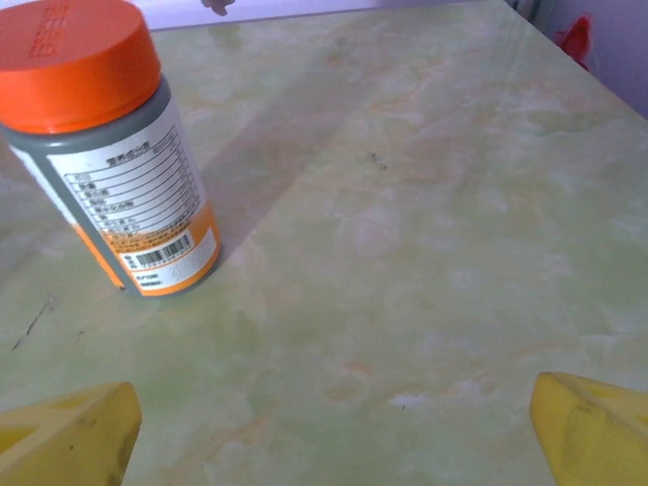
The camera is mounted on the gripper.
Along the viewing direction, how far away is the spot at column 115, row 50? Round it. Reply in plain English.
I'd say 0.11 m.
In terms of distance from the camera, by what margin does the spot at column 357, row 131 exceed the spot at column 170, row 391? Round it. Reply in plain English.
0.10 m more distance.
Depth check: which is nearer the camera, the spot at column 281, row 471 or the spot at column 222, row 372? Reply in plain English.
The spot at column 281, row 471, by the look of it.
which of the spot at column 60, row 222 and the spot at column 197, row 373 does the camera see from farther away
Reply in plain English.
The spot at column 60, row 222 sits farther back.
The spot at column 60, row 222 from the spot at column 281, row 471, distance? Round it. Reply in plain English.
About 0.18 m apart.
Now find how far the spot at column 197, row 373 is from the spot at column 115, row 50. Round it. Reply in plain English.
About 0.12 m, straight-line.
